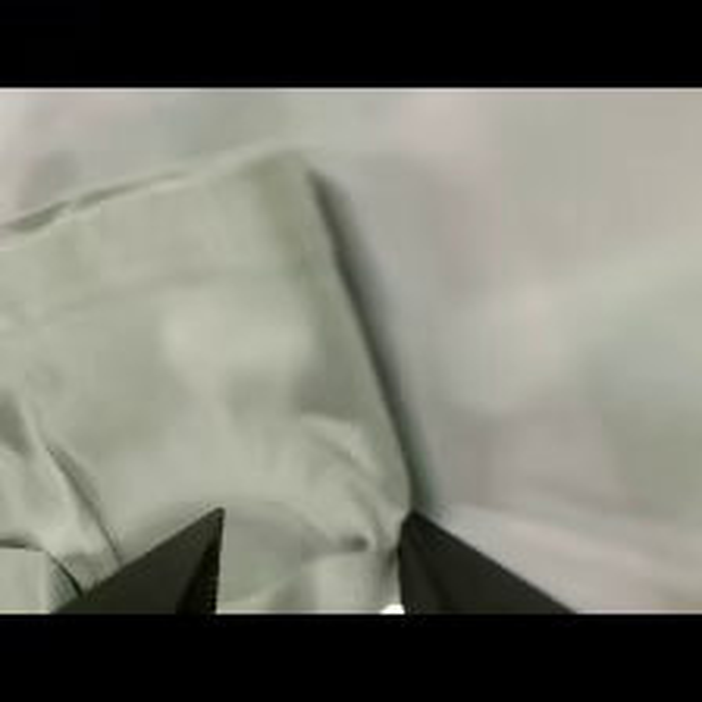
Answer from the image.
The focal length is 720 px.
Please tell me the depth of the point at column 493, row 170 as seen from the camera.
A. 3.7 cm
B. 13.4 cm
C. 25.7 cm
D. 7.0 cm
B.
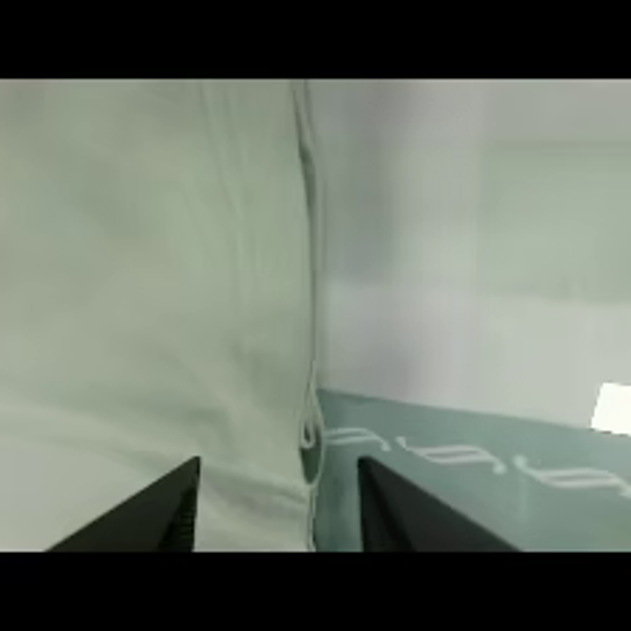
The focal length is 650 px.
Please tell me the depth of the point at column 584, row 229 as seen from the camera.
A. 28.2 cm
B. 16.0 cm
B.
